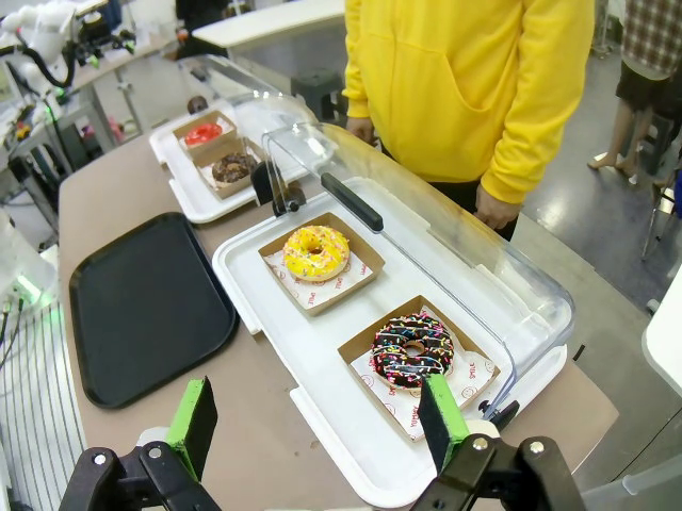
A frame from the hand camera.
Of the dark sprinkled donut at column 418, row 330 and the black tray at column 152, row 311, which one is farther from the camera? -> The black tray
